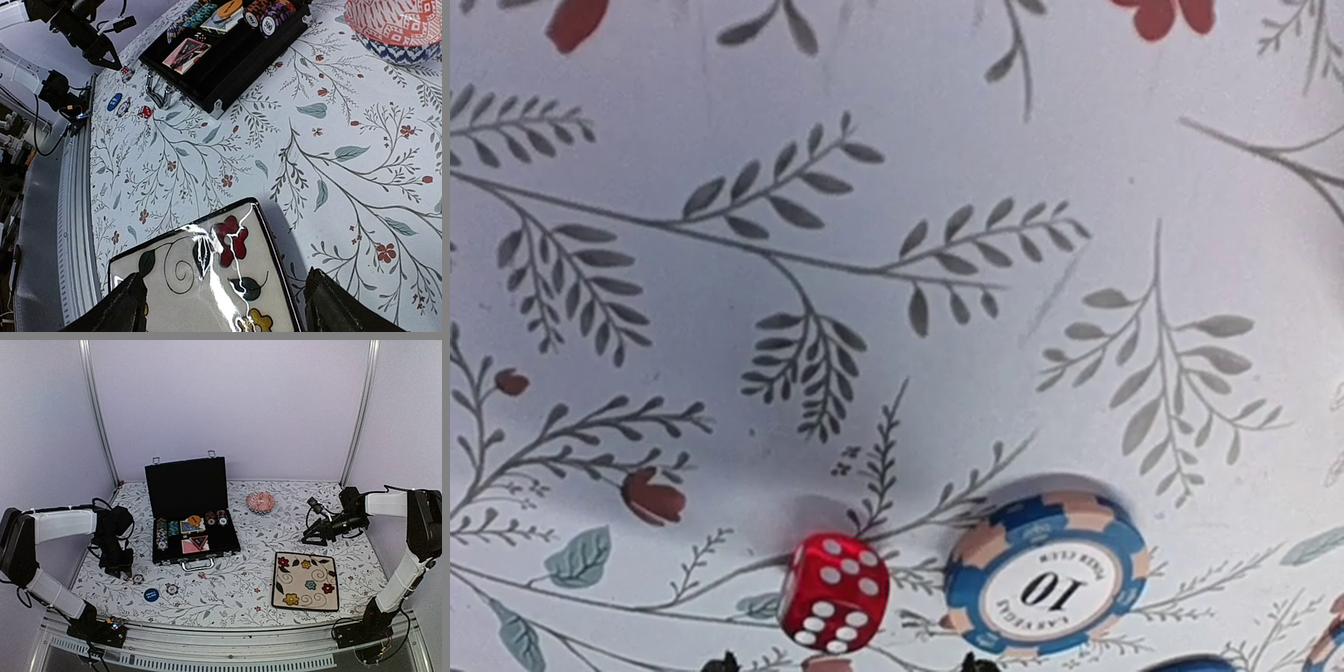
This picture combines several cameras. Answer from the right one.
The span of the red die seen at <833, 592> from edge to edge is 18 mm.
